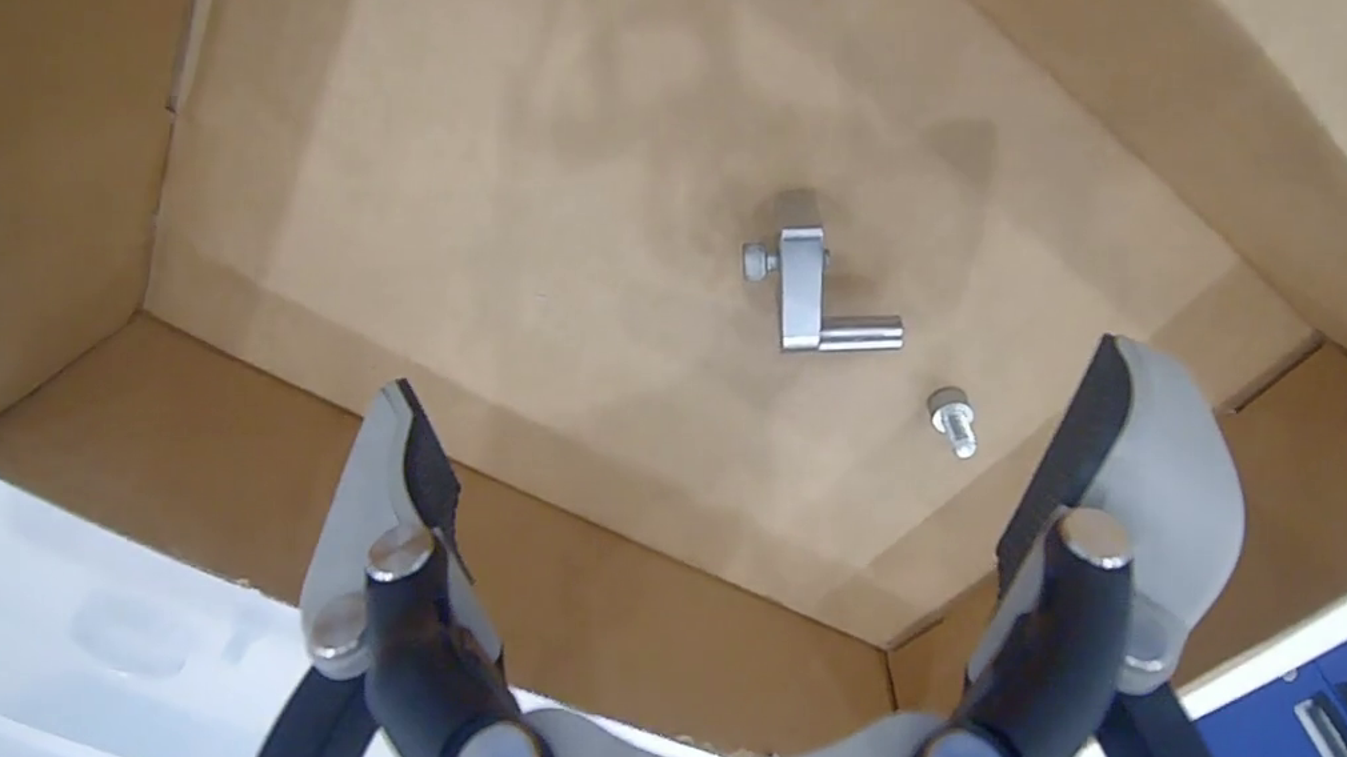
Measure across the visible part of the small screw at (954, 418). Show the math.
Physical span ≈ 2.3 cm
Opposite edges: (939, 389), (972, 454)
Span in pixels = √((972 - 939)² + (454 - 389)²) = 73 px
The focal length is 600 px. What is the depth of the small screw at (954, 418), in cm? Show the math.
Distance from the camera = focal length · physical span / span in pixels = 600 · 2.3 / 73 = 18.9 cm
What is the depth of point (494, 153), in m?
0.159
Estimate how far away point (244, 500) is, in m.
0.166
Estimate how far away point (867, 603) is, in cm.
25.1
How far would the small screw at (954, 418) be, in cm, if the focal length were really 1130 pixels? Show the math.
Distance from the camera = focal length · physical span / span in pixels = 1130 · 2.3 / 73 = 35.6 cm
